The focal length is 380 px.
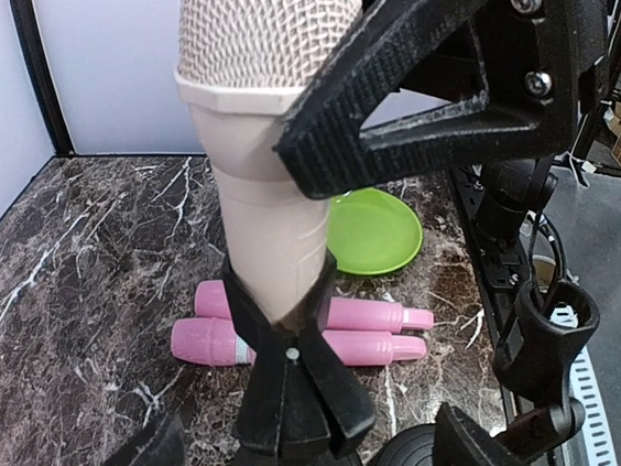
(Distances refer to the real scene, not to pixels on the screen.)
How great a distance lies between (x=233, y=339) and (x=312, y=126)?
28.2 cm

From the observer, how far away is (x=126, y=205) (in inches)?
19.64

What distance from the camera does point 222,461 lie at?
0.271 meters

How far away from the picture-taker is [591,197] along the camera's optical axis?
1.788ft

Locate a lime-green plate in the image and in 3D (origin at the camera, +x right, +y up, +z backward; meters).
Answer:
(381, 231), at (0.087, 0.001, -0.461)

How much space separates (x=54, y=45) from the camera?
1.696 ft

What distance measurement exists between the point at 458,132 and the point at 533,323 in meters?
0.097

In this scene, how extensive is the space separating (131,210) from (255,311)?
444 mm

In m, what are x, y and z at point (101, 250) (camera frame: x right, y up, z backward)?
(-0.267, -0.023, -0.434)

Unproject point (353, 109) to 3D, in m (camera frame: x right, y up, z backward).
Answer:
(0.008, 0.023, -0.068)

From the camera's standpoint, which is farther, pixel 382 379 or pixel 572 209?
pixel 572 209

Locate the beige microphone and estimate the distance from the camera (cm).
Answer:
[260, 176], 8.3 cm

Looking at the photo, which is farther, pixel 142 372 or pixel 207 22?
pixel 142 372

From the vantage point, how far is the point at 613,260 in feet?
1.444

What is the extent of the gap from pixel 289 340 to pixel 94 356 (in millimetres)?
321

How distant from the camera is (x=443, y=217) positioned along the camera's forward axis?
497 mm

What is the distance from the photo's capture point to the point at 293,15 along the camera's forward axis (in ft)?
0.202

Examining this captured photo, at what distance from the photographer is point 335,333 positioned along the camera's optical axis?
0.337 m

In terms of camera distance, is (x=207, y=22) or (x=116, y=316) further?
(x=116, y=316)
